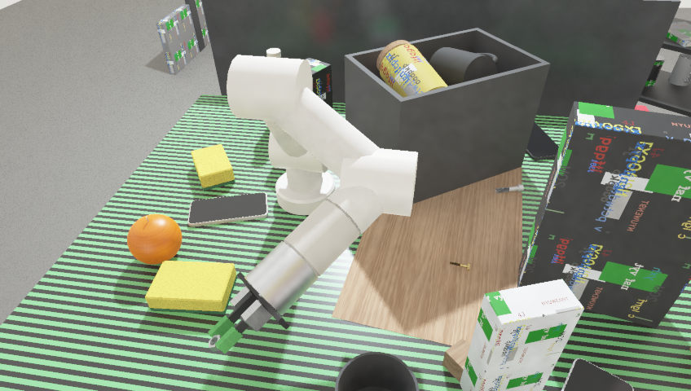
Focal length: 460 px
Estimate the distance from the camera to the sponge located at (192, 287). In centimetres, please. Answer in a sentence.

The image puts the sponge located at (192, 287) at a depth of 66.1 cm.

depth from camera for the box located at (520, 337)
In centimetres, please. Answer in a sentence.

Measured from the camera, the box located at (520, 337) is 45.5 cm away.

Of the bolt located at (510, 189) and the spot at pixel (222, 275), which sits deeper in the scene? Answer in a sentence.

As for the bolt located at (510, 189) and the spot at pixel (222, 275), the farther away is the bolt located at (510, 189).

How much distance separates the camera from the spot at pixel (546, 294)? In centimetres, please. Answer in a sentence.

The distance between the lens and the spot at pixel (546, 294) is 45.8 cm.

